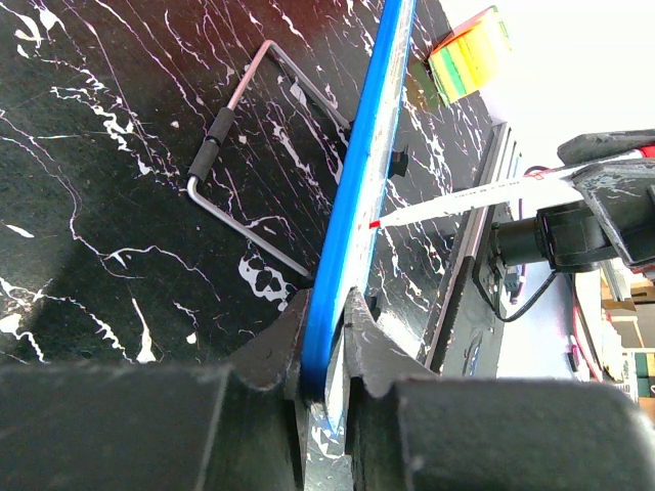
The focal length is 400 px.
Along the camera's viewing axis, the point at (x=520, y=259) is 0.549 metres out.
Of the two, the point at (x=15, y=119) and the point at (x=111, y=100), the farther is the point at (x=111, y=100).
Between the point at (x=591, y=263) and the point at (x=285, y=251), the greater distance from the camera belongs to the point at (x=591, y=263).
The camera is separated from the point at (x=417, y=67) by 0.503 metres.
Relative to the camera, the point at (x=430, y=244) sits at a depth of 0.446 metres.
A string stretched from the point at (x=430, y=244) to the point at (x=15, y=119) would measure 0.374 metres.
